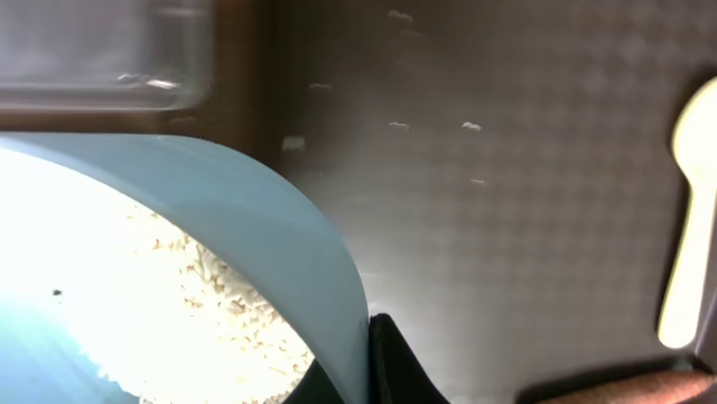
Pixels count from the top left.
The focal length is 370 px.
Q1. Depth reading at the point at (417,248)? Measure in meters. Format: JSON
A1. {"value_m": 0.209}

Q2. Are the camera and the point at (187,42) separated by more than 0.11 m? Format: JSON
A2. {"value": true}

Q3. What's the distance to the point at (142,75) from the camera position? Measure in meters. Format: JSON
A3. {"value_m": 0.178}

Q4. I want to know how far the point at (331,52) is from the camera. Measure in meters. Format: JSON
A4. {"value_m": 0.181}

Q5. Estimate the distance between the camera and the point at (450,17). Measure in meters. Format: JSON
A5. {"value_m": 0.180}

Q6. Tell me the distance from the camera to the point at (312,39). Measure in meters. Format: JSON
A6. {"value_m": 0.179}

